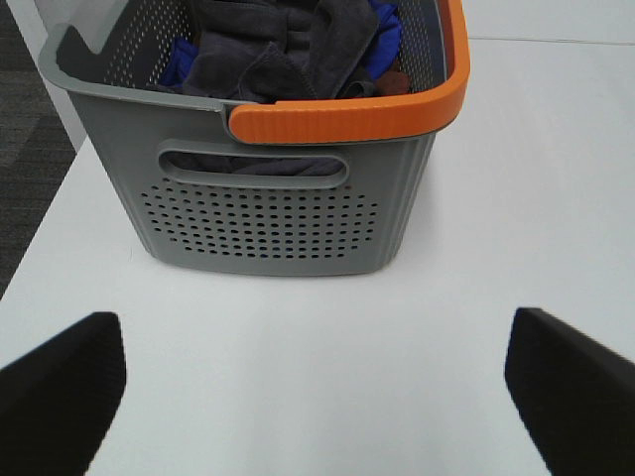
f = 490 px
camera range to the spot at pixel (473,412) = 0.350 m.
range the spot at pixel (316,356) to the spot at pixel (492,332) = 0.142 m.
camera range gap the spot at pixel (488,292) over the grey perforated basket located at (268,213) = 0.071 m.
